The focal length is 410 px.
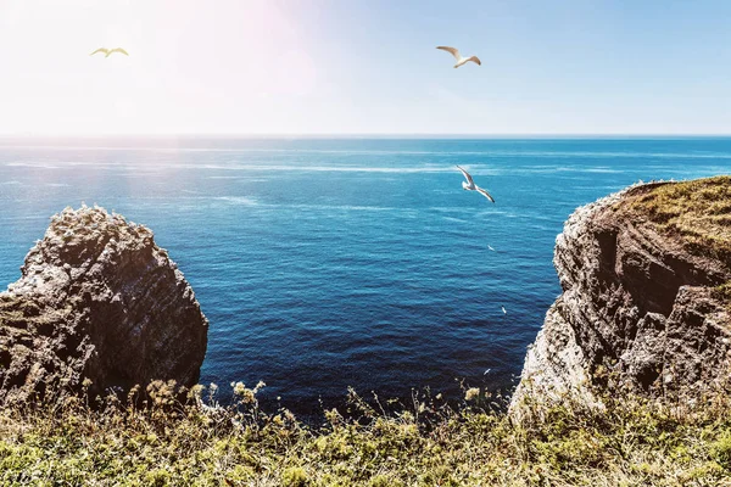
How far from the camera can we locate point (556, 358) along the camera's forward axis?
91.4 feet

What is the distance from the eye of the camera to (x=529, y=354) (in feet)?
107

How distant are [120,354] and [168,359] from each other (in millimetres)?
4903

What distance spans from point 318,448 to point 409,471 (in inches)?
85.5

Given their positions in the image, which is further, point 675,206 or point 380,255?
point 380,255

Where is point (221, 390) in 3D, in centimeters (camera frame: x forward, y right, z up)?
(3700, -1313, -1335)

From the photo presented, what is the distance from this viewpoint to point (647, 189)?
23609 millimetres

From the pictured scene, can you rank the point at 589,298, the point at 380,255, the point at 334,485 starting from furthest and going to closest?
1. the point at 380,255
2. the point at 589,298
3. the point at 334,485

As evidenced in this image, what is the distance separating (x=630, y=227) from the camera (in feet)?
68.8

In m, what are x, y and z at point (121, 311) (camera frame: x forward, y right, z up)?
(27.03, -16.23, -4.49)

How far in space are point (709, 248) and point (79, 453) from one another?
904 inches

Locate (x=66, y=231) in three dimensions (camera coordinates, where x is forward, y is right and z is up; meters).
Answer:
(27.55, -20.25, 0.78)

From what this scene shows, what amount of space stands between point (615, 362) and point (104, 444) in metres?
22.9

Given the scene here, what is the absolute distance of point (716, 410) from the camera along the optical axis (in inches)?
397

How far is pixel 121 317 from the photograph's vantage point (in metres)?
26.9

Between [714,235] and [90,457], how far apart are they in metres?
23.3

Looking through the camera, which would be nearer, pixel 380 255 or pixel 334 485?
pixel 334 485

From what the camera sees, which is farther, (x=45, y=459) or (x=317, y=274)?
(x=317, y=274)

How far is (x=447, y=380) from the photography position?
37938 mm

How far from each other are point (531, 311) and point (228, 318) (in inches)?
1462

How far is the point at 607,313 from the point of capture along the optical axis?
22.8m

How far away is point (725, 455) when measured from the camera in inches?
314

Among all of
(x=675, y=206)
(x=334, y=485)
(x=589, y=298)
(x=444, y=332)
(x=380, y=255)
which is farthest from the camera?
(x=380, y=255)
